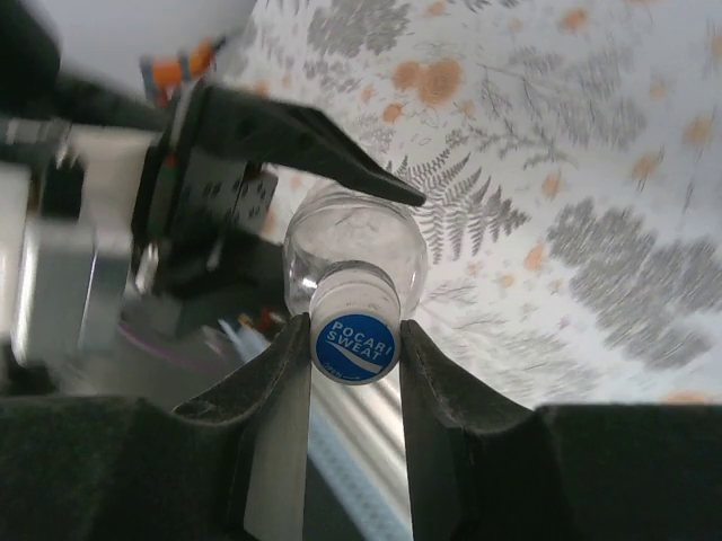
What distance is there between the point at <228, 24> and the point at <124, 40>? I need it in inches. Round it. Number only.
6
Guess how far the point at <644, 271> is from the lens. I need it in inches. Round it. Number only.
12
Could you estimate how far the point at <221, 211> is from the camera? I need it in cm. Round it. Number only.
20
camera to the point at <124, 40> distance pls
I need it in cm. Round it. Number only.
60
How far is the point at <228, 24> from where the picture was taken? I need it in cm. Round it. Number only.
68
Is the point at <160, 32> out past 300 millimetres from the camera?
Yes
